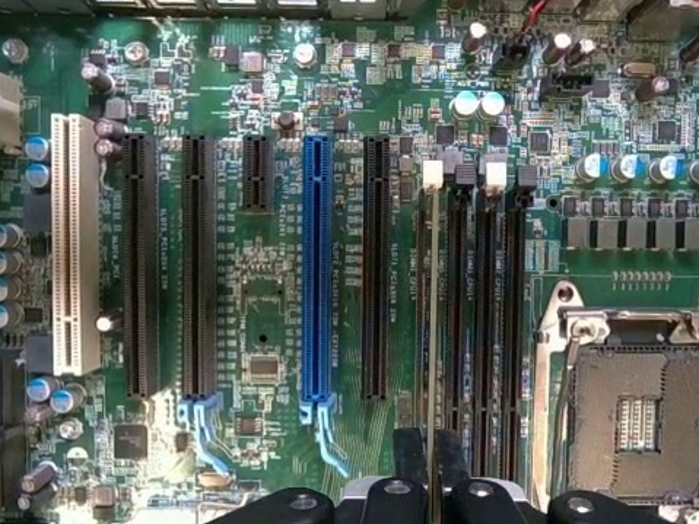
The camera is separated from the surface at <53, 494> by 20.3 centimeters.
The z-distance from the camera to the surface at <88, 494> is 20.5 centimeters.
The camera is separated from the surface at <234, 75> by 20.4 centimeters.
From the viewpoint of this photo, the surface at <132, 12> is 20.3 centimeters away.
